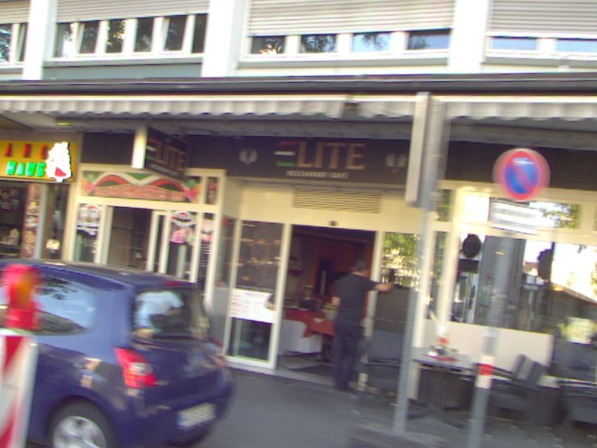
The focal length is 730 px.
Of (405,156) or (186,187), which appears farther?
(186,187)

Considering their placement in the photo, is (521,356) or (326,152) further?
(326,152)

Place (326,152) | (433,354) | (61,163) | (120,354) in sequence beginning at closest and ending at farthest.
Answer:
(120,354) < (433,354) < (326,152) < (61,163)

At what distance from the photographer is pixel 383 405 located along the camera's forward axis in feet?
30.7

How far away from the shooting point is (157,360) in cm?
504

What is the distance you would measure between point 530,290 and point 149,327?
11.9m

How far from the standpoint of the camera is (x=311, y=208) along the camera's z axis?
11.5 m

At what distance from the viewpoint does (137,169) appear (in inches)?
401

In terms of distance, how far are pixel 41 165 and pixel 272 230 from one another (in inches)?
168

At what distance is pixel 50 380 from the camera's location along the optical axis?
4.91 meters

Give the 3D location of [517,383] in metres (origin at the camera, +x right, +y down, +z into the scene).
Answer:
(2.66, 1.90, 9.22)

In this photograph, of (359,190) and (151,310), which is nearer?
(151,310)

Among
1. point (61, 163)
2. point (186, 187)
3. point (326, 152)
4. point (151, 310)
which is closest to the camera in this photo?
point (151, 310)

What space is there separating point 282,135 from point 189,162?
1.61m

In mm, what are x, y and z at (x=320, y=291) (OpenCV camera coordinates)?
(463, 1533, 17260)

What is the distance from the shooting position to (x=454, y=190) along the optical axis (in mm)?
10019

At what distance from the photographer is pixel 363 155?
1049cm

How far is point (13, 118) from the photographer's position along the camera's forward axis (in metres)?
11.9

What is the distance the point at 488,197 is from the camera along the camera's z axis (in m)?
9.89

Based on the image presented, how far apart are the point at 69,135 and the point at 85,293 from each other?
789 cm

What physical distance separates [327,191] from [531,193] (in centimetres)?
531

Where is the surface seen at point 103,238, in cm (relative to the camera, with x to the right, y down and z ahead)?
(-326, 23, 1195)

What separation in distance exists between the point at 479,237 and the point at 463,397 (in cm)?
208
